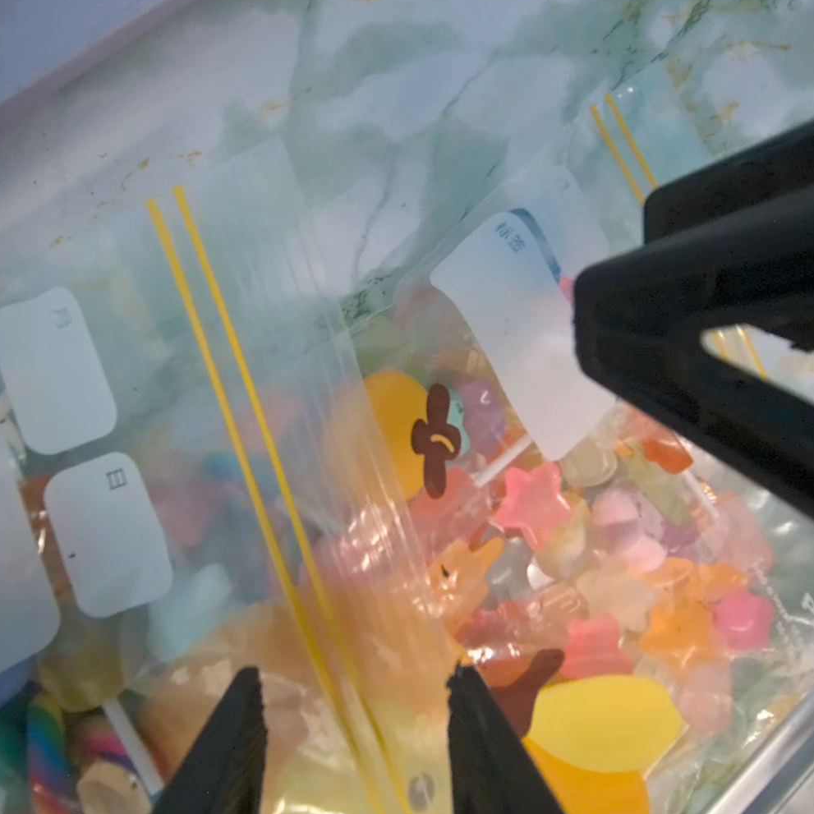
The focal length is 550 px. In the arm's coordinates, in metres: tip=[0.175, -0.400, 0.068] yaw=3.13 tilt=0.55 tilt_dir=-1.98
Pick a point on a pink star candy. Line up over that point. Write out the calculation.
Pink star candy: at (536, 509)
Where the gripper would land: (322, 644)
Offset right in the image ≈ 0.061 m
Offset up in the image ≈ 0.021 m
Image right, in the arm's axes = (cos(yaw), sin(yaw)) = (cos(3.13), sin(3.13)) = (-1.000, 0.012)
Image up, in the arm's axes = (-sin(yaw), cos(yaw)) = (-0.012, -1.000)
Move = offset right × image right + offset up × image up = 0.061 × (-1.000, 0.012) + 0.021 × (-0.012, -1.000) = (-0.061, -0.020) m
New position = tip + move = (0.175, -0.400) + (-0.061, -0.020) = (0.114, -0.420) m
Distance to move = √((-0.061)² + (-0.020)²) = 0.064 m
Lined up before moving (within 0.02 m)? 0.064 ≥ 0.02, so no
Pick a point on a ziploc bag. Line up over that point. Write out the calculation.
Ziploc bag: at (646, 602)
Where the gripper would land: (322, 644)
Offset right in the image ≈ 0.095 m
Offset up in the image ≈ -0.006 m (as if seen from straight overhead; perspective puts the point's pixel above the landing spot)
Image right, in the arm's axes = (cos(yaw), sin(yaw)) = (cos(3.13), sin(3.13)) = (-1.000, 0.012)
Image up, in the arm's axes = (-sin(yaw), cos(yaw)) = (-0.012, -1.000)
Move = offset right × image right + offset up × image up = 0.095 × (-1.000, 0.012) + (-0.006) × (-0.012, -1.000) = (-0.095, 0.007) m
New position = tip + move = (0.175, -0.400) + (-0.095, 0.007) = (0.080, -0.393) m
Distance to move = √((-0.095)² + 0.007²) = 0.095 m
Lined up before moving (within 0.02 m)? 0.095 ≥ 0.02, so no
